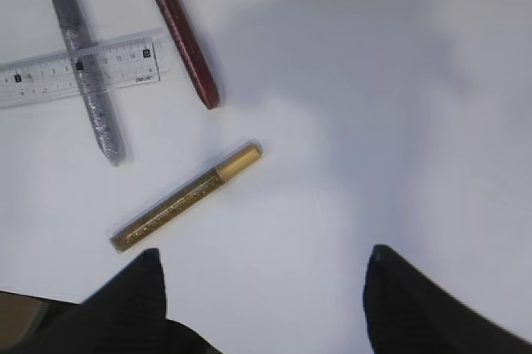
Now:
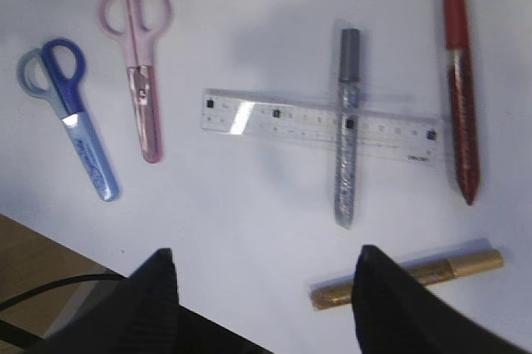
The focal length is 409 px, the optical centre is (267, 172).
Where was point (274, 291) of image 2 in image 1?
[80, 250]
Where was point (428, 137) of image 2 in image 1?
[145, 55]
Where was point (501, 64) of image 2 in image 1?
out of view
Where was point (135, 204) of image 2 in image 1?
out of view
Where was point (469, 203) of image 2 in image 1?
[210, 108]
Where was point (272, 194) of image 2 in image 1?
[44, 157]
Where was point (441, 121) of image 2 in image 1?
[165, 41]
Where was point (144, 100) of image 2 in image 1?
out of view
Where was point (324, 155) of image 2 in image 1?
[77, 105]
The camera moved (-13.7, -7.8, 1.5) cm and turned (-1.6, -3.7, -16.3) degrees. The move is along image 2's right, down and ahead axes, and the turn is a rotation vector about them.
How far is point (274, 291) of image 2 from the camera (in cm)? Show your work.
In image 1: (80, 250)
Lens distortion: small
With the camera's turn undone = (80, 250) rotated by (1.6, 3.7, 16.3) degrees = (99, 186)
Disparity in x = 99 - 274 = -175 px
Pixels from centre = 99 - 267 = -168 px
Depth = (focal length * move right - pixels from centre * move ahead) / disparity = (409 * (-13.7) - (-168) * 1.5) / (-175) = (-5603.3 - (-252)) / (-175) = -5351.3 / (-175) = 30.6 cm
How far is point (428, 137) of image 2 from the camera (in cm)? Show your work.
In image 1: (145, 55)
Lens distortion: small
With the camera's turn undone = (145, 55) rotated by (1.6, 3.7, 16.3) degrees = (211, 19)
Disparity in x = 211 - 428 = -217 px
Pixels from centre = 211 - 267 = -56 px
Depth = (focal length * move right - pixels from centre * move ahead) / disparity = (409 * (-13.7) - (-56) * 1.5) / (-217) = (-5603.3 - (-84)) / (-217) = -5519.3 / (-217) = 25.4 cm
